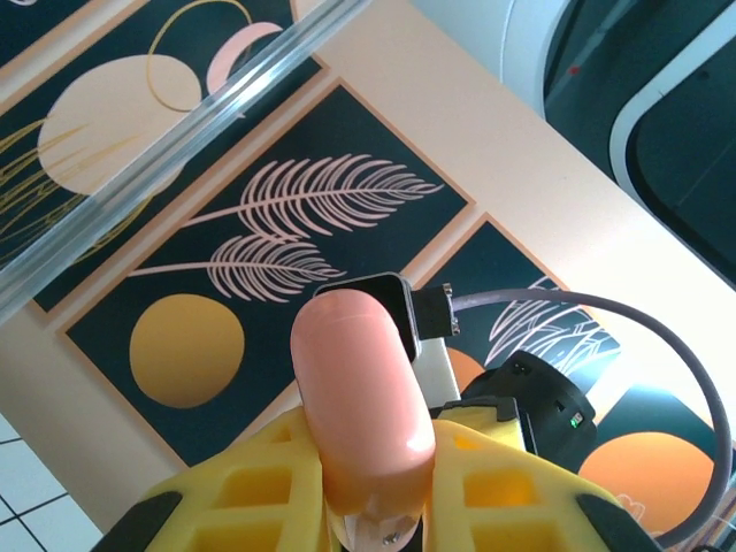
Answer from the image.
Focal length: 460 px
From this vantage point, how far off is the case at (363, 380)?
0.077 m
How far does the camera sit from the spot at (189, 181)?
0.758 m
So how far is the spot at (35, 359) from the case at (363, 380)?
0.810 m
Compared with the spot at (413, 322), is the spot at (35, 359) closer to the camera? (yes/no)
no
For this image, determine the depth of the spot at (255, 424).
0.698 m
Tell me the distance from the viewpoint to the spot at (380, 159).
0.779 m
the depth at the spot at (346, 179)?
0.770 m
